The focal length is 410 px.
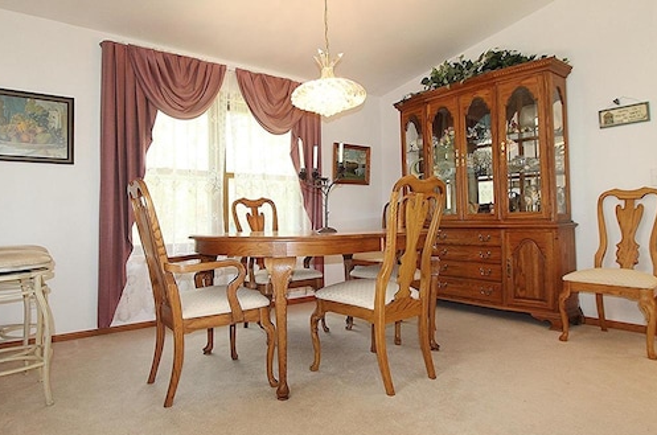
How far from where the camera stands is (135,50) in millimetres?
3036

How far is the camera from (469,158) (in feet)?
12.1

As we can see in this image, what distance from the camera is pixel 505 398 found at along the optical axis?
1915 millimetres

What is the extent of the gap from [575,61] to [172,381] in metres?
3.67

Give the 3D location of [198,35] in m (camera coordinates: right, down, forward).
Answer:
(-1.04, -1.46, 3.16)

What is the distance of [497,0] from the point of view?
130 inches

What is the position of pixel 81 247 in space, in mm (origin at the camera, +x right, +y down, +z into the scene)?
(-1823, 223, 2899)

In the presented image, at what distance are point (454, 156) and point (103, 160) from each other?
2930 millimetres

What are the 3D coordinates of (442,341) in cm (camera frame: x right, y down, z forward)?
(74, 82, 281)

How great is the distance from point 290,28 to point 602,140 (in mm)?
2567

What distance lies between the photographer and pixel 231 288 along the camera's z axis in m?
1.87

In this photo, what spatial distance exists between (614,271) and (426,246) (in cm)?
147

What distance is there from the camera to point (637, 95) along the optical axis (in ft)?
10.1

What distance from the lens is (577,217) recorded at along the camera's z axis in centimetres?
342

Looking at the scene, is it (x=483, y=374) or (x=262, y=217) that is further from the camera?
(x=262, y=217)

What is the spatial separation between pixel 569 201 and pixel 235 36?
117 inches

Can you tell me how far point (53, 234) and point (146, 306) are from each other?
2.84ft

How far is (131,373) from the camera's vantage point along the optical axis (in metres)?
2.19

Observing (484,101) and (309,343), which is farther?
(484,101)

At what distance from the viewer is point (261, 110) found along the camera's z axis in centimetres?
372

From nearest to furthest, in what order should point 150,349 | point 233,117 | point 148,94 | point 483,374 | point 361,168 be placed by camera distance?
point 483,374 → point 150,349 → point 148,94 → point 233,117 → point 361,168

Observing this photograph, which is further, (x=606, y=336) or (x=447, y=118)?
(x=447, y=118)

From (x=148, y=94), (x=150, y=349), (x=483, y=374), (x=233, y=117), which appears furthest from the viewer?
(x=233, y=117)
